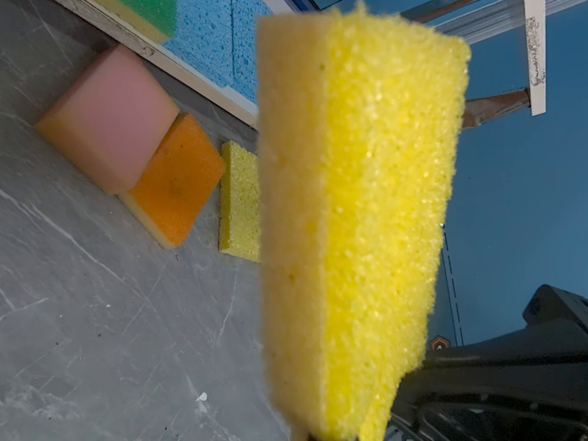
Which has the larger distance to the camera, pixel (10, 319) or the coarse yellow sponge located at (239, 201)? the coarse yellow sponge located at (239, 201)
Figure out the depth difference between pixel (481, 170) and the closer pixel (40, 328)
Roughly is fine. 51 centimetres
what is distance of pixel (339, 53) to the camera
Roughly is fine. 7 centimetres
